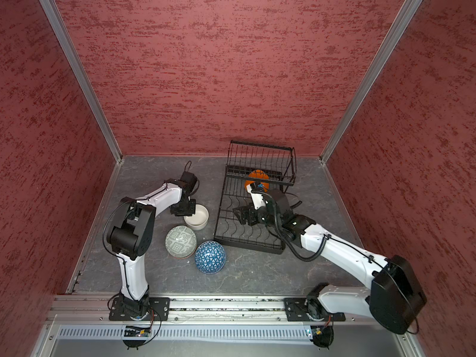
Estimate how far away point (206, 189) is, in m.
1.096
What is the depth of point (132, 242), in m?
0.511
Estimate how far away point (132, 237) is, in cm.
51.3
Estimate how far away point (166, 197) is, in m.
0.630
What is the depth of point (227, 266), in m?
0.853
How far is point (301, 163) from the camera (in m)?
1.221
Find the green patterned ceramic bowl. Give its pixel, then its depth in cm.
(181, 241), 87.0 cm
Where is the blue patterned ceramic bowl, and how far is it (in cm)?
(210, 256), 84.5 cm
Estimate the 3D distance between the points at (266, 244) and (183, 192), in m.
0.426
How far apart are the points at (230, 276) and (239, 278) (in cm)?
3.6
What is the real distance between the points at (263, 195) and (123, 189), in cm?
75.2
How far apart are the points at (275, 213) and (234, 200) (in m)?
0.413
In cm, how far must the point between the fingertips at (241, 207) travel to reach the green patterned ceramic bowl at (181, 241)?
28.0
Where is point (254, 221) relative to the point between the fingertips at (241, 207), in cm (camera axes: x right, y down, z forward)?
3.1, 3.7, -9.3
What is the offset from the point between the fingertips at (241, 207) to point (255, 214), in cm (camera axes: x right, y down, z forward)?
3.2, 0.9, -10.0
